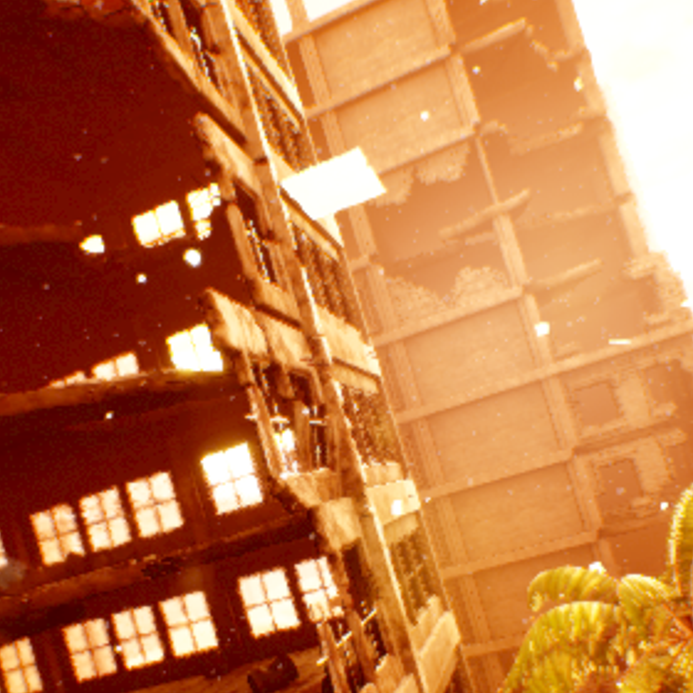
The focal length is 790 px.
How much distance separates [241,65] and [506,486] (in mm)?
20195

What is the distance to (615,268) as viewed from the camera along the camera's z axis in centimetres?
3962

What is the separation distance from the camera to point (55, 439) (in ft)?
48.2

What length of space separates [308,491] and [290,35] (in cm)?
2726

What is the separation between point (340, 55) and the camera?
110 feet

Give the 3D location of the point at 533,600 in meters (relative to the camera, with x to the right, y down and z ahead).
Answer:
(4.27, 5.87, 17.66)

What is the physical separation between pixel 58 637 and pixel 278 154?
12777 mm

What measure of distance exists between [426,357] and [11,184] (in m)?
17.3

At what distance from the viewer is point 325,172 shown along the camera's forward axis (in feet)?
13.7

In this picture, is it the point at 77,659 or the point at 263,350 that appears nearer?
the point at 263,350

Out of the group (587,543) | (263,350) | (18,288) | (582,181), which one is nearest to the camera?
(263,350)

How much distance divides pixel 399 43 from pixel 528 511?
1839 centimetres

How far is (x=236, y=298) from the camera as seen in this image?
1872 cm

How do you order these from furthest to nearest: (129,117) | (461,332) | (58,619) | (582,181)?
(582,181) > (461,332) > (129,117) > (58,619)

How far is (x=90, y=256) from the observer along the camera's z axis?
15.0m

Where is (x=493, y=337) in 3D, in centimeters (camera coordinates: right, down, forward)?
(543, -8, 3067)

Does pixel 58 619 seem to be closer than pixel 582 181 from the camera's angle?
Yes

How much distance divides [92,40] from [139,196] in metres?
6.22

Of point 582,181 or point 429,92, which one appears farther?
point 582,181

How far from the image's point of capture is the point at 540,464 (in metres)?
29.2

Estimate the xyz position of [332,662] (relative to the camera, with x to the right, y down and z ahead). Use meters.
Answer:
(-0.17, 3.81, 9.02)

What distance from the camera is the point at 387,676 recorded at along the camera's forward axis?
1081cm

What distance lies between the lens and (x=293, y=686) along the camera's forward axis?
44.0 ft
